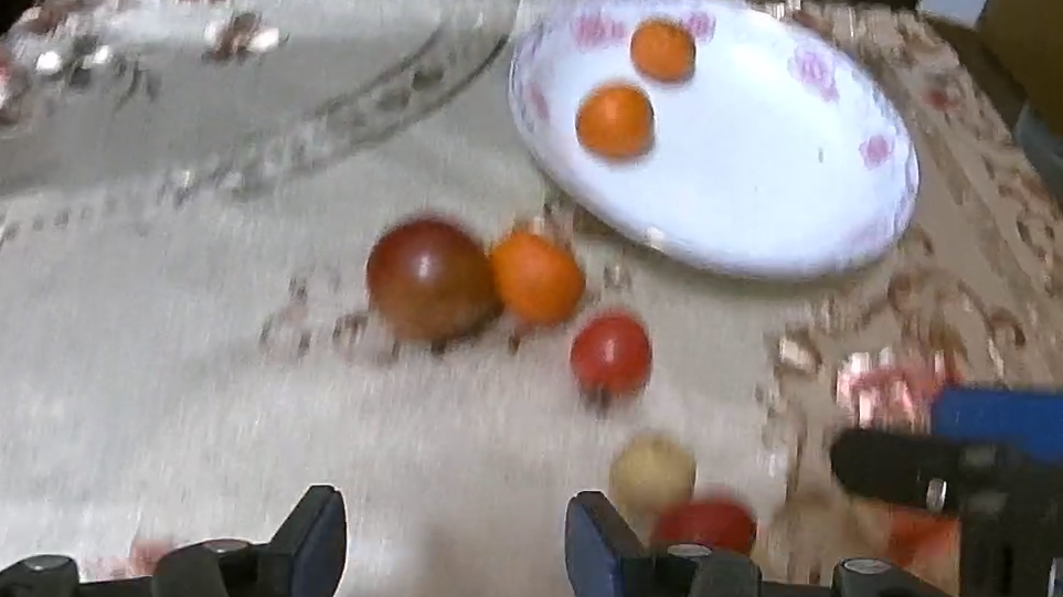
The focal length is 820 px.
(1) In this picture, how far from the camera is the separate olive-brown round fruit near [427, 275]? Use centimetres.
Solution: 26.2cm
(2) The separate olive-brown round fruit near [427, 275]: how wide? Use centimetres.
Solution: 4.0cm
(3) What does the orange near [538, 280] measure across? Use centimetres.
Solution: 3.5cm
